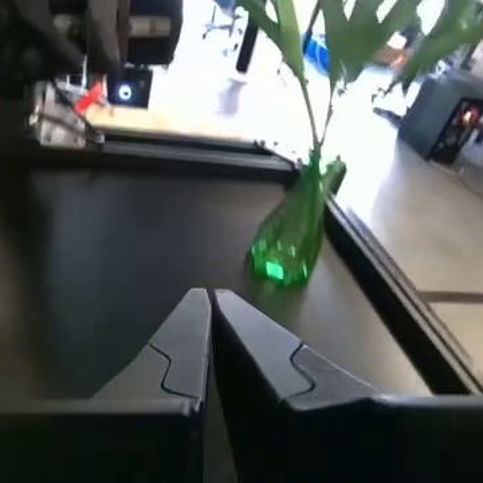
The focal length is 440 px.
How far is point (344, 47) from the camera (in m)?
0.29
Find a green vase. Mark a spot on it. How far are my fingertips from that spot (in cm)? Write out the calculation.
Where the fingertips would meet: at (219, 311), depth ~ 10.9 cm
Green vase: at (289, 239), depth ~ 40.5 cm
Forward = object depth - fingertip depth = 40.5 - 10.9 = 29.6 cm
Right of the fingertips ~ 9.3 cm
Down from the fingertips ~ -1.6 cm
Straight-line distance = sqrt(forward**2 + right**2 + down**2) = sqrt(29.6**2 + 9.3**2 + (-1.6)**2) = 31.1 cm
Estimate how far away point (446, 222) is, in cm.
238.4
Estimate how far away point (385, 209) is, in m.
2.38
